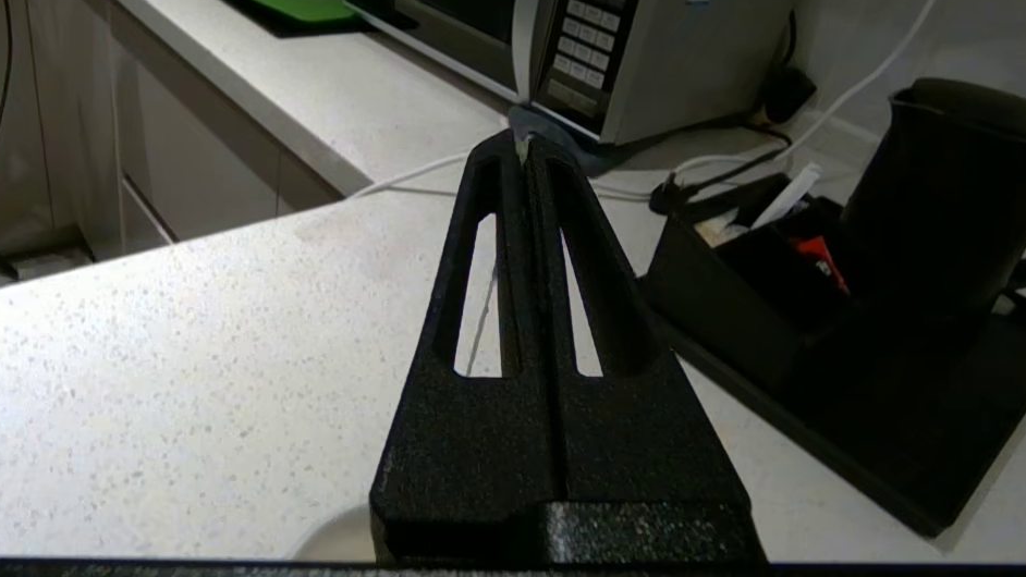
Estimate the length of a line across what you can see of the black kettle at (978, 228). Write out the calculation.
True span ≈ 17.0 cm
Endpoints: (950, 313), (1023, 99)
Apparent span = √((1023 − 950)² + (313 − 99)²) = 226 px
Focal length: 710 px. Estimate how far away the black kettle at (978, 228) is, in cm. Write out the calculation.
Depth = focal length × true span / apparent span = 710 × 17.0 / 226 = 53.4 cm
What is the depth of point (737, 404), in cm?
47.0
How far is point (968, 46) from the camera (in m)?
0.774
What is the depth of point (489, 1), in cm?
79.2
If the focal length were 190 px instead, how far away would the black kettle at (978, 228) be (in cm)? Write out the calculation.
Depth = focal length × true span / apparent span = 190 × 17.0 / 226 = 14.3 cm
